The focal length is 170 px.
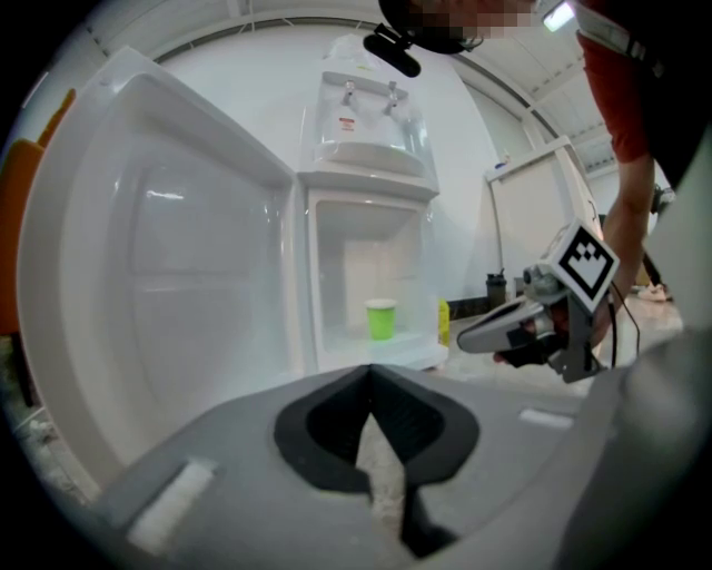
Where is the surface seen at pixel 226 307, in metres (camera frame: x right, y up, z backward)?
(-0.151, -0.029, -0.159)

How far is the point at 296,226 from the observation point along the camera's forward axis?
24.7cm

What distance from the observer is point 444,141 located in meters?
0.74

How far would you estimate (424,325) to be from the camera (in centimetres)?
35.7

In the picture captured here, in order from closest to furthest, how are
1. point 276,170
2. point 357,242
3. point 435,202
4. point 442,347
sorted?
point 276,170, point 442,347, point 357,242, point 435,202

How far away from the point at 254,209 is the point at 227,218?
0.05 metres

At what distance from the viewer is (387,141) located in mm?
323

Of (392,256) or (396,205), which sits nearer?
(396,205)

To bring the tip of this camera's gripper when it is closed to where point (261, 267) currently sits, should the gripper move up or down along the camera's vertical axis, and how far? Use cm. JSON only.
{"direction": "up", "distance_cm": 7.4}

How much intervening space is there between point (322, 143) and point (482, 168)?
1097 mm

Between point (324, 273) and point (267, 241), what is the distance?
230 mm

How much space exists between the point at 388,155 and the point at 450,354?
48.0cm

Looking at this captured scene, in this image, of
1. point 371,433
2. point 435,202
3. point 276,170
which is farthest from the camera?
point 435,202

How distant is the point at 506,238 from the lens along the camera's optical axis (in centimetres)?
73.6

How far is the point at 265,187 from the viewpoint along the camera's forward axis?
0.21 metres

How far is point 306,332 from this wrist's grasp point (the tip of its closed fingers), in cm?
17.5

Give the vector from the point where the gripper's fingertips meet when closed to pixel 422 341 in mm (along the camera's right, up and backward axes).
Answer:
(127, -76, -235)

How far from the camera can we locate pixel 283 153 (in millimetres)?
236

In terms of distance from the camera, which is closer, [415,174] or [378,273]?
[415,174]

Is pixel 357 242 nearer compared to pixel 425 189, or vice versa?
pixel 425 189

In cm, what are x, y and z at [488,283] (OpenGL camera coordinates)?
(55.9, -0.4, -62.9)

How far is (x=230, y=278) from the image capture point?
16.7 cm

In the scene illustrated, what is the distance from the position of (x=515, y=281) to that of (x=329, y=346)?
967mm

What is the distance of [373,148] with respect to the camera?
0.25 meters

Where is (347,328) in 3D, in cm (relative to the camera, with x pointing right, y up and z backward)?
(-3.5, -12.7, -44.5)

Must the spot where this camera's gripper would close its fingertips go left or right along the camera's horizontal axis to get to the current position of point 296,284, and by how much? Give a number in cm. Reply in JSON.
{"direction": "left", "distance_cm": 10.4}

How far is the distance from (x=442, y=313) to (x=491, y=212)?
2.712 feet
